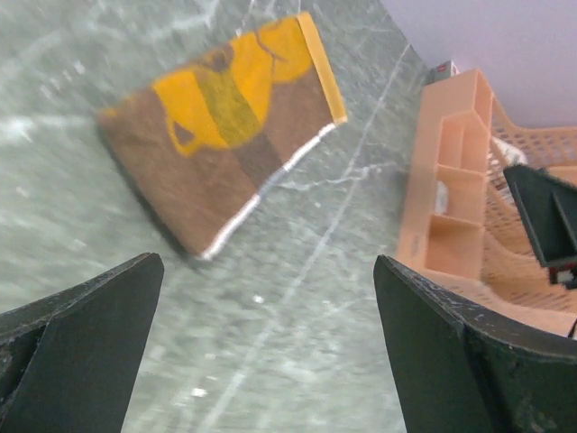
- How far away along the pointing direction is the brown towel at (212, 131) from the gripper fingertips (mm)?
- 185 mm
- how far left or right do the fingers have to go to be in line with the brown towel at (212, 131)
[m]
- 0.055 m to the left
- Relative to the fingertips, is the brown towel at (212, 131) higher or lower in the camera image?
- higher
